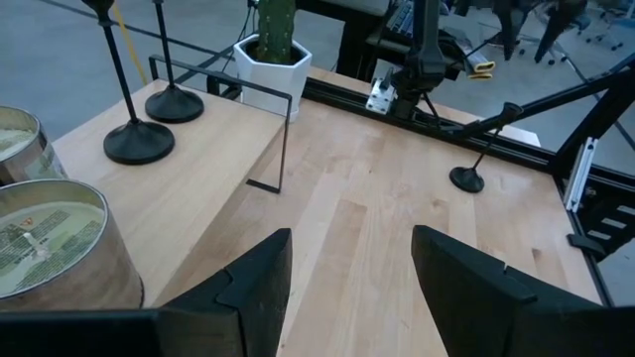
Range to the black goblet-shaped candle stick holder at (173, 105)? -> 38.6 centimeters
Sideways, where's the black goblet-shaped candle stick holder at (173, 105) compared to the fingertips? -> Left by 18.9 centimeters
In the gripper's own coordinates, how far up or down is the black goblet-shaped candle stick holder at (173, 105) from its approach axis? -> Up by 1.0 centimeters
